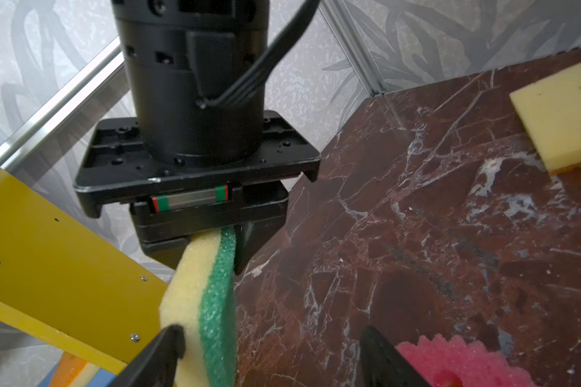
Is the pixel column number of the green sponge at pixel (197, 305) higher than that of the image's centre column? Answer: No.
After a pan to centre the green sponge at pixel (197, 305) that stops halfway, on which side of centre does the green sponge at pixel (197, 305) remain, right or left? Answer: Left.
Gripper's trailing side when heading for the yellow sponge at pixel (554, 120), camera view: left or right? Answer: Left.
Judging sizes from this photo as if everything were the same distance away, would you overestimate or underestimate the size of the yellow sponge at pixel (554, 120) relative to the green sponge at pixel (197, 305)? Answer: Underestimate.
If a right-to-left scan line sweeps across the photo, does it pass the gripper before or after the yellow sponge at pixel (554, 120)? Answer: After.
